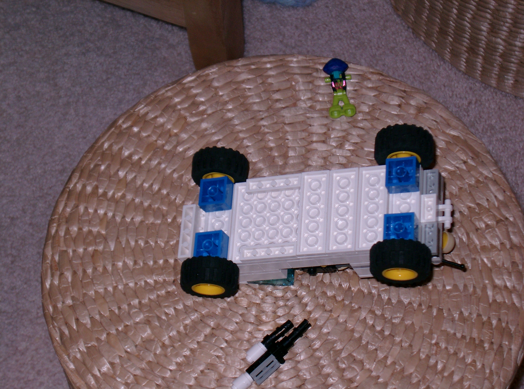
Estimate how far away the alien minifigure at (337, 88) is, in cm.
86.6
